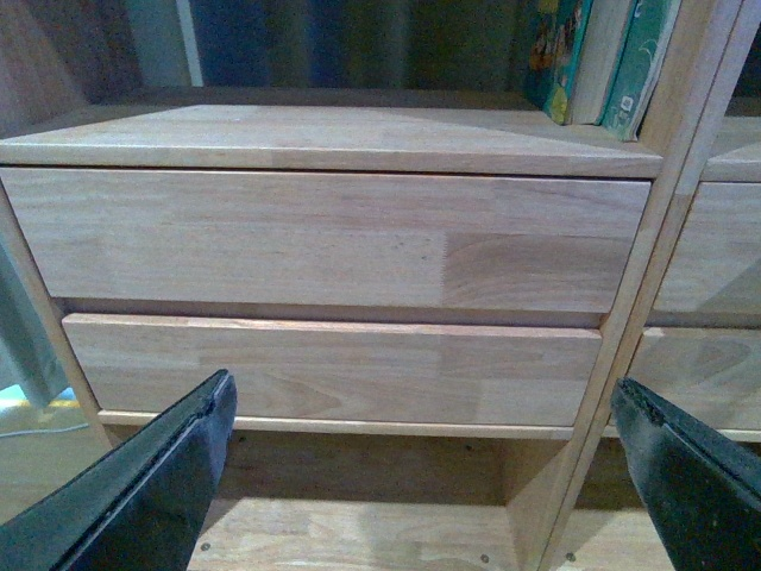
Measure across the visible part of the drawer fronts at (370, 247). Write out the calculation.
Physical size ≈ 56.2 cm
Edge pixels: (26, 240), (626, 253)
Size in pixels = √((626 - 26)² + (253 - 240)²) = 600 px
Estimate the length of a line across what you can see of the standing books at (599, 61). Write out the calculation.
Physical size ≈ 3.2 cm
Edge pixels: (581, 57), (615, 66)
Size in pixels = √((615 - 581)² + (66 - 57)²) = 35 px
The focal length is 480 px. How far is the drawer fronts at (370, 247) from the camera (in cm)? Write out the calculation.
Depth = focal length × physical size / size in pixels = 480 × 56.2 / 600 = 45.0 cm
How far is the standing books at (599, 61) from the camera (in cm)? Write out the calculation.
Depth = focal length × physical size / size in pixels = 480 × 3.2 / 35 = 43.9 cm
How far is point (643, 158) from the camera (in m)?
0.38
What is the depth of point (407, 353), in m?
0.50
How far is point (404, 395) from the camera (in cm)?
52.9
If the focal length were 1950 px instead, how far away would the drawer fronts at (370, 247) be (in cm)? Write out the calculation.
Depth = focal length × physical size / size in pixels = 1950 × 56.2 / 600 = 182.7 cm
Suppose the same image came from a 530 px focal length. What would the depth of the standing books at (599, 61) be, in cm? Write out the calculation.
Depth = focal length × physical size / size in pixels = 530 × 3.2 / 35 = 48.5 cm
